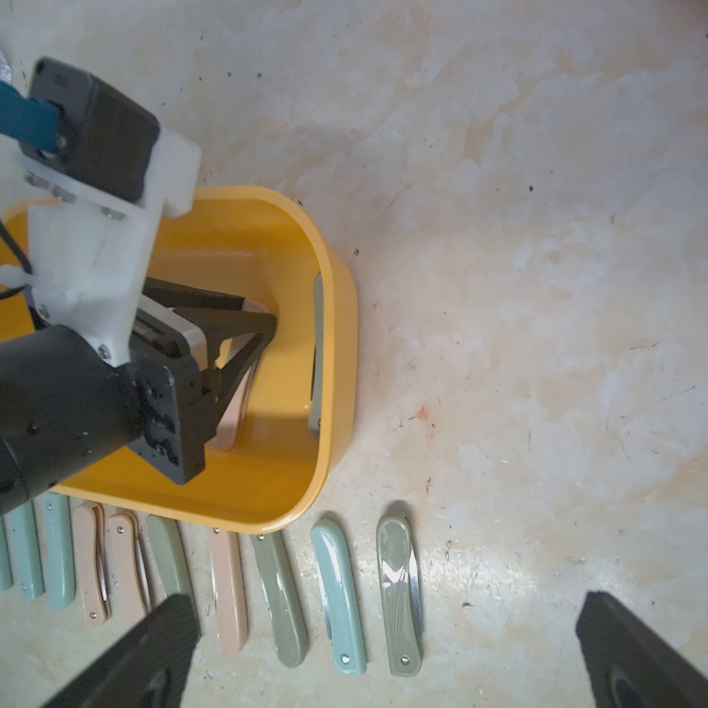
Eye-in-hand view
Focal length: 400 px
Operator: What about the glossy yellow plastic storage box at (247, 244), within 11 cm of the jaw tips?
(A) No
(B) Yes
Robot: (A) No
